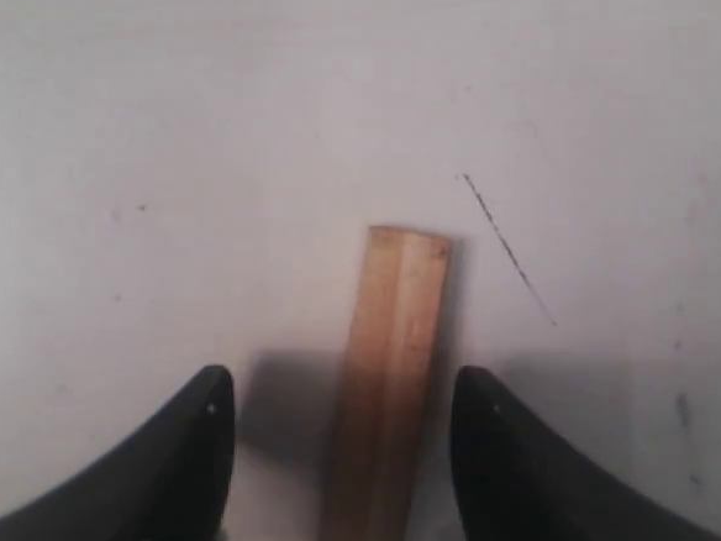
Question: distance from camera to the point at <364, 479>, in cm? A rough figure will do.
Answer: 12 cm.

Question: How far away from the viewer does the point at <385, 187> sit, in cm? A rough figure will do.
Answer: 13 cm.

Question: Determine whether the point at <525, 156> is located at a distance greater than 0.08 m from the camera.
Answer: Yep.

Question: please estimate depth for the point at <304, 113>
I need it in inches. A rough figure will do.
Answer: 5 in.

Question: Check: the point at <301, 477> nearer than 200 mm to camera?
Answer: Yep.

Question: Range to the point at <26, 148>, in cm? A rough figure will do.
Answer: 13 cm.

